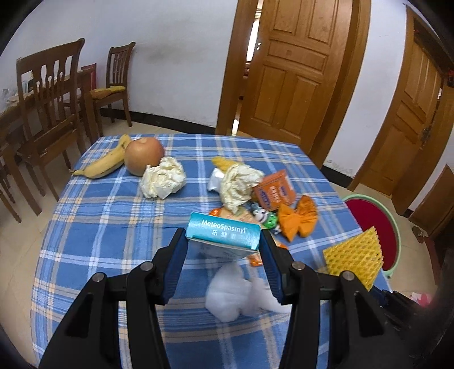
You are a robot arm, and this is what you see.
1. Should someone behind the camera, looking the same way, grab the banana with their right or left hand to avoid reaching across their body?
left
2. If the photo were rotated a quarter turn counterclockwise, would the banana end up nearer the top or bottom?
bottom
